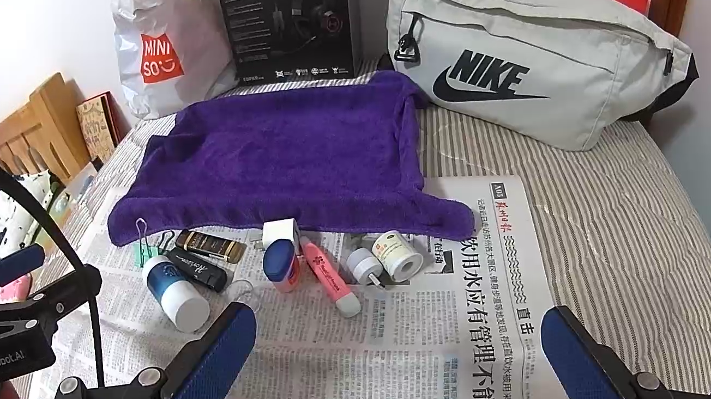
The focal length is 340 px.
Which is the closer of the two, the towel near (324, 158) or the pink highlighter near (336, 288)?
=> The pink highlighter is the nearer one.
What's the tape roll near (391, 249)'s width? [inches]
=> Best guess: 1.0 in.
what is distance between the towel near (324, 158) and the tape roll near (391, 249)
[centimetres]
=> Somewhere around 16.2 cm.
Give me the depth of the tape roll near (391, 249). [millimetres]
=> Maybe 258 mm.
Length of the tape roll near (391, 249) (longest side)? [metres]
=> I'd guess 0.041 m.
